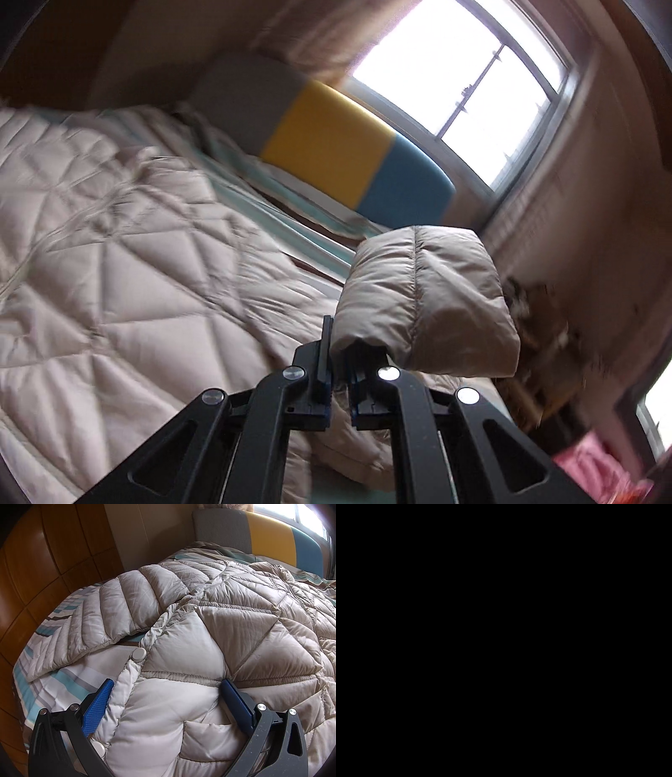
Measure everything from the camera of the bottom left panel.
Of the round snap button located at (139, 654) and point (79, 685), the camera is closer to the round snap button located at (139, 654).
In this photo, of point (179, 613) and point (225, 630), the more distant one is point (179, 613).
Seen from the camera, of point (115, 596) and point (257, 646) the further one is point (115, 596).
